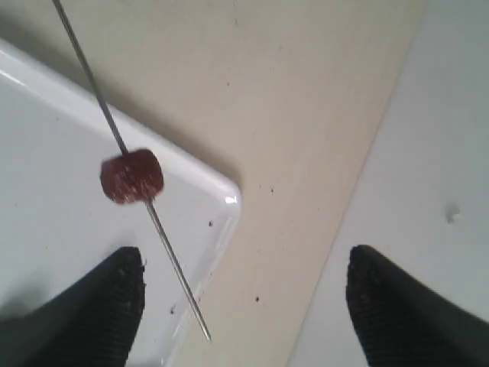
Q1. Does the white tray located at (59,225) lie on the left-hand or right-hand side of the gripper?
(a) left (b) right
A1. a

Q2. Looking at the wrist feed, should the fingers be moved up or down to point at the metal skewer located at (102,103)?
(a) down (b) up
A2. b

Q3. In gripper-forward terms, how far away is the metal skewer located at (102,103) from the tips?
(a) 23.8 cm (b) 14.8 cm
A3. b

Q4. Tell me whether the jaws would still fall short of the white tray located at (59,225) once pushed 6 cm along their axis.
(a) Yes (b) No
A4. a

